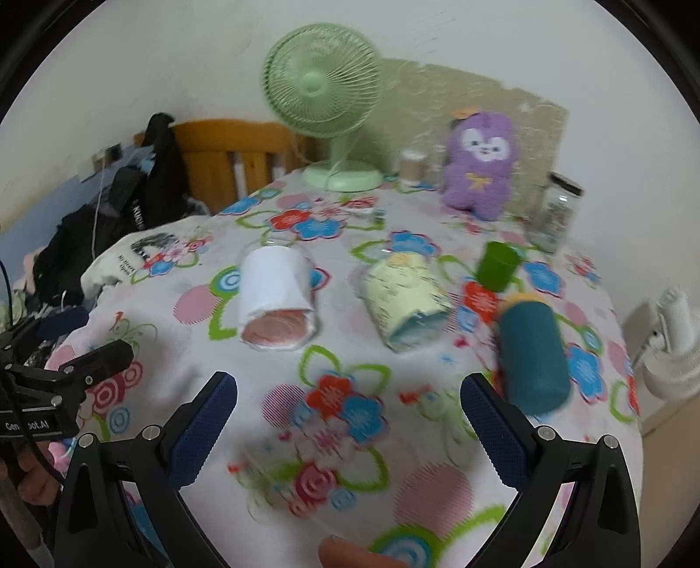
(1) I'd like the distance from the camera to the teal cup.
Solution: 17.7 cm
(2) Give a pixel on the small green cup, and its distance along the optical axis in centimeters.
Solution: (497, 264), 28.3 cm
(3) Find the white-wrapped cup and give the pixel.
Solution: (278, 297)
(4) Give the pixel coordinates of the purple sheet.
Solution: I don't see a purple sheet.
